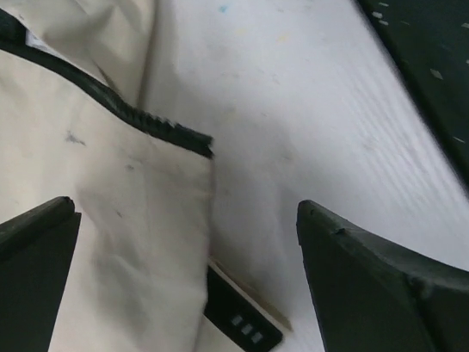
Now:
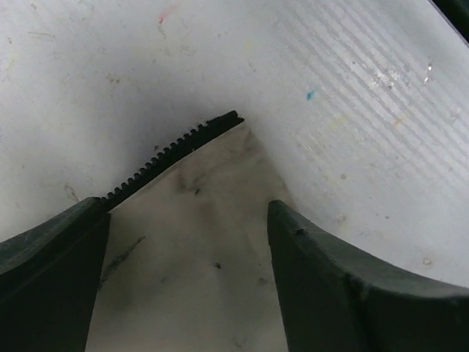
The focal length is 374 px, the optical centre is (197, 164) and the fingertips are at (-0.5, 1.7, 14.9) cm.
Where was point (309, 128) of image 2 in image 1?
[217, 34]
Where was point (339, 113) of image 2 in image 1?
[240, 25]
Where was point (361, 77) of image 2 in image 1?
[264, 0]
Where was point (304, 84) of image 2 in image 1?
[220, 0]
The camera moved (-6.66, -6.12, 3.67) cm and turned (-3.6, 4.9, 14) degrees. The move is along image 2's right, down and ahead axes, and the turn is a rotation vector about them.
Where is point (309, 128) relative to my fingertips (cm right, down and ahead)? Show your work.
Same point in image 1: (217, 34)
Lens distortion: small
Without the rotation = (217, 34) rotated by (3.6, -4.9, -14) degrees = (150, 10)
Shift in x = 150 − 309 = -159 px
Pixels from centre = 150 − 197 = -47 px
Depth = (focal length × move right − pixels from centre × move ahead) / shift = (374 × (-6.66) − (-47) × 3.67) / (-159) = (-2490.84 − (-172.49)) / (-159) = -2318.35 / (-159) = 14.6 cm
Right of the camera = (x − centre x) × depth / focal length = (309 − 197) × 14.6 / 374 = 4.4 cm
Down from the camera = (y − centre y) × depth / focal length = (128 − 164) × 14.6 / 374 = -1.4 cm
From the fingertips = (right, down, depth) − fingertips = (4.4, -1.4, 14.6) − (-0.5, 1.7, 14.9) = (4.9, -3.1, -0.3) cm
Between the fingers? no
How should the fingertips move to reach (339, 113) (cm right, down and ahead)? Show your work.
Same point in image 1: (240, 25)
Lens distortion: small
Without the rotation = (240, 25) rotated by (3.6, -4.9, -14) degrees = (170, -4)
Shift in x = 170 − 339 = -169 px
Pixels from centre = 170 − 197 = -27 px
Depth = (focal length × move right − pixels from centre × move ahead) / shift = (374 × (-6.66) − (-27) × 3.67) / (-169) = (-2490.84 − (-99.09)) / (-169) = -2391.75 / (-169) = 14.2 cm
Right of the camera = (x − centre x) × depth / focal length = (339 − 197) × 14.2 / 374 = 5.4 cm
Down from the camera = (y − centre y) × depth / focal length = (113 − 164) × 14.2 / 374 = -1.9 cm
From the fingertips = (right, down, depth) − fingertips = (5.4, -1.9, 14.2) − (-0.5, 1.7, 14.9) = (5.9, -3.6, -0.7) cm
Between the fingers? no
